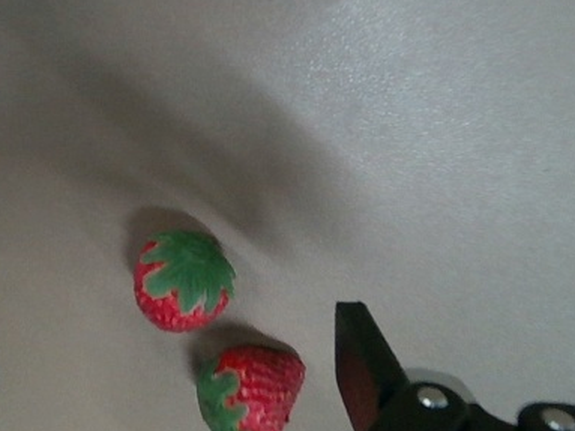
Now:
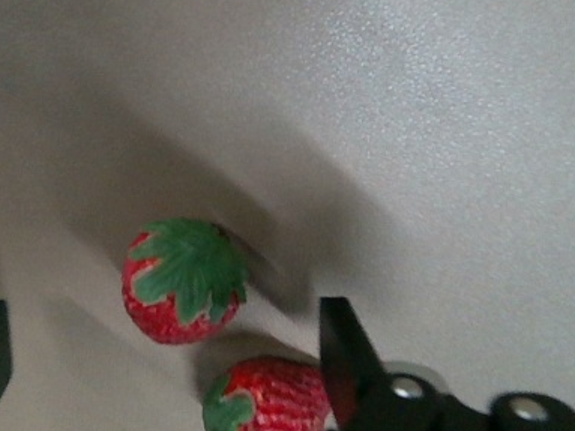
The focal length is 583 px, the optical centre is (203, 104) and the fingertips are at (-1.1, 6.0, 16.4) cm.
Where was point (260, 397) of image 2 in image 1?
[244, 374]
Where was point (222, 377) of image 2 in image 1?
[214, 360]
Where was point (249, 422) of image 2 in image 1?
[235, 394]
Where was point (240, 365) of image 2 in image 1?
[228, 351]
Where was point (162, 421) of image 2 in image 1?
[163, 393]
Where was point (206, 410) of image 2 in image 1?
[199, 385]
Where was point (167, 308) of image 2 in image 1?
[171, 301]
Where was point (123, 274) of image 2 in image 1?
[135, 273]
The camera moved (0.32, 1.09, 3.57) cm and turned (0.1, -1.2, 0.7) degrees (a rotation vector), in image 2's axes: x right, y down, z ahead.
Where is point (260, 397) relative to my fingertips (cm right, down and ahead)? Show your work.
In image 1: (244, 374)
Lens distortion: small
With the camera's turn undone = (244, 374) rotated by (-0.1, 1.2, -0.7) degrees = (260, 375)
Shift in y = 375 - 397 = -22 px
Pixels from centre = 375 - 104 = 271 px
Depth = (focal length × move down - pixels from centre × move ahead) / shift = (583 × 1.09 - 271 × 3.57) / (-22) = (635.47 - 967.47) / (-22) = -332 / (-22) = 15.1 cm
Right of the camera = (x - centre x) × depth / focal length = (260 - 203) × 15.1 / 583 = 1.5 cm
Down from the camera = (y - centre y) × depth / focal length = (397 - 104) × 15.1 / 583 = 7.6 cm
Offset = (right, down, depth) - fingertips = (1.5, 7.6, 15.1) - (-1.1, 6.0, 16.4) = (2.6, 1.6, -1.3) cm
Between the fingers? maybe
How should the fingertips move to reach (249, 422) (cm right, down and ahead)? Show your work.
In image 1: (235, 394)
Lens distortion: small
With the camera's turn undone = (235, 394) rotated by (-0.1, 1.2, -0.7) degrees = (251, 395)
Shift in y = 395 - 422 = -27 px
Pixels from centre = 395 - 104 = 291 px
Depth = (focal length × move down - pixels from centre × move ahead) / shift = (583 × 1.09 - 291 × 3.57) / (-27) = (635.47 - 1038.87) / (-27) = -403.4 / (-27) = 14.9 cm
Right of the camera = (x - centre x) × depth / focal length = (249 - 203) × 14.9 / 583 = 1.2 cm
Down from the camera = (y - centre y) × depth / focal length = (422 - 104) × 14.9 / 583 = 8.1 cm
Offset = (right, down, depth) - fingertips = (1.2, 8.1, 14.9) - (-1.1, 6.0, 16.4) = (2.3, 2.1, -1.5) cm
Between the fingers? no
